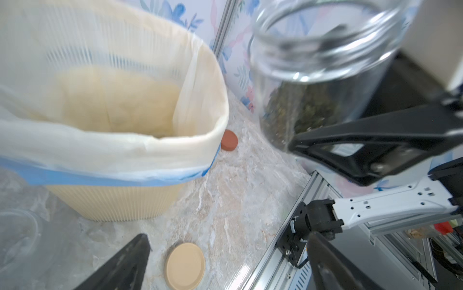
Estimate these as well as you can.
Question: How much farther forward along the gripper's axis is the tan lid located at (185, 263) than the fingertips? Report lengths in centimetres. Return JSON.
Answer: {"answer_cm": 14.3}

Question: How big a vertical shift, in the gripper's own frame, aims the gripper at the tan lid located at (185, 263)? Report lengths in centimetres. Return JSON. Use signs: + is up.
Answer: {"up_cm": -27.4}

Question: Relative to the gripper, how far over to the left or right is the tan lid located at (185, 263)? Report lengths in centimetres. Return JSON. Positive means right.
Answer: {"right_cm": -9.1}

